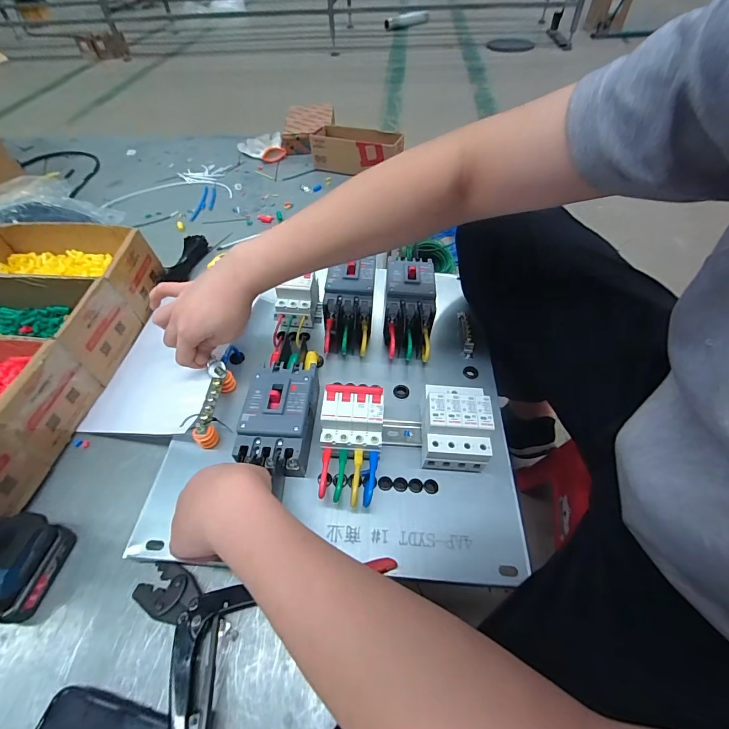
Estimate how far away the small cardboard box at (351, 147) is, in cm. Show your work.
Endpoints: (309, 138), (403, 149)
Actual size ≈ 23.8 cm
Size in the image = √((403 − 309)² + (149 − 138)²) = 95 px
Focal length ≈ 370 px
Depth = focal length × actual size ÷ size in the image = 370 × 23.8 ÷ 95 = 92.7 cm
